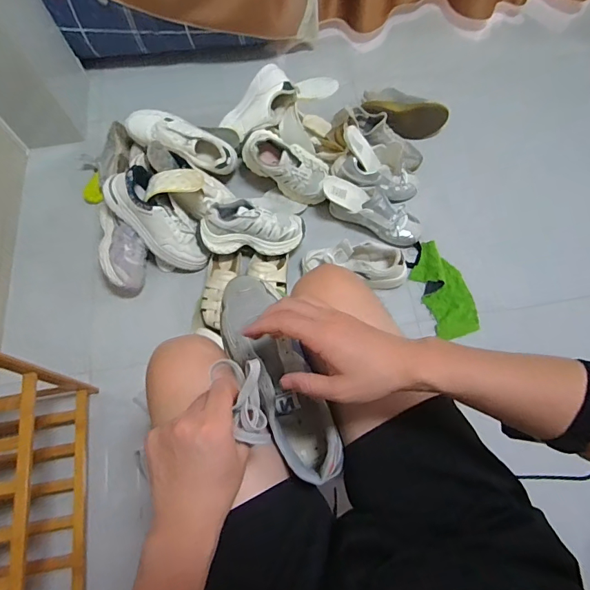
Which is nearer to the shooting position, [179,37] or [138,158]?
[138,158]

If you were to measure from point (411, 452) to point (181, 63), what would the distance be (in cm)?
149.7

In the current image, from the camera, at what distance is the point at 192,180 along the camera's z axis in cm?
99.9

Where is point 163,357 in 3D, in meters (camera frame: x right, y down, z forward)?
(-0.176, 0.083, 0.569)

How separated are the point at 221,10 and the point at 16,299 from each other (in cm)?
99.9

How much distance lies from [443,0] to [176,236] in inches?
48.55

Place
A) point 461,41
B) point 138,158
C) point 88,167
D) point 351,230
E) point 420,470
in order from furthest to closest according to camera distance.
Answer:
point 461,41, point 88,167, point 351,230, point 138,158, point 420,470

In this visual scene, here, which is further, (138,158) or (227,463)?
(138,158)

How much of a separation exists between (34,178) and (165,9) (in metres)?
0.63

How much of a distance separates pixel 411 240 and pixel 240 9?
0.85 metres

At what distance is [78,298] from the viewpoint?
3.592 ft

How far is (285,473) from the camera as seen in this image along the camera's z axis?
50.2 centimetres

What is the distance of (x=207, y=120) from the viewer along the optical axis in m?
1.59

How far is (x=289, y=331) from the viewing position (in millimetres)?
404

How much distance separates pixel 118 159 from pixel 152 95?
46.4cm

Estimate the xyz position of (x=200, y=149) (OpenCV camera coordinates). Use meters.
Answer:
(-0.251, -0.385, 1.127)

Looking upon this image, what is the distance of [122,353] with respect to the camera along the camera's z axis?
1099mm

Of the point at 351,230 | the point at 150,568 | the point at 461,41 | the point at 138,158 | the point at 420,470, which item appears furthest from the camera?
the point at 461,41

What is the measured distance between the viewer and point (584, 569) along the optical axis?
2.780 ft

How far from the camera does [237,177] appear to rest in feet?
4.07

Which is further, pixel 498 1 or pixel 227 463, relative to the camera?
pixel 498 1

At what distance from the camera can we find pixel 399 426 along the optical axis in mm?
501

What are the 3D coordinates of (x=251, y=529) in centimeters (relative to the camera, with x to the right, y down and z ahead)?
(-4.8, 26.3, 48.0)
